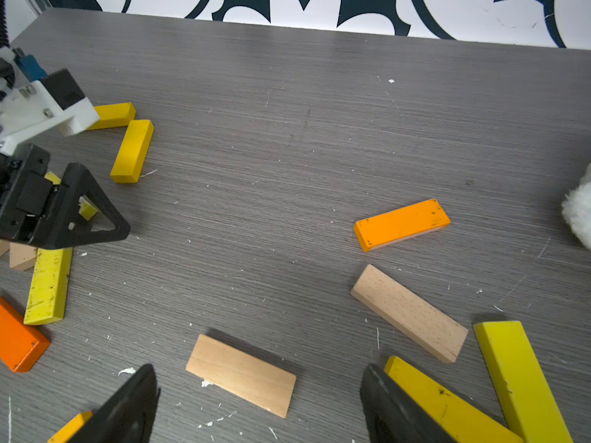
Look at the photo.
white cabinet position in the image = no white cabinet in this image
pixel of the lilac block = not in the image
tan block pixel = (240, 375)
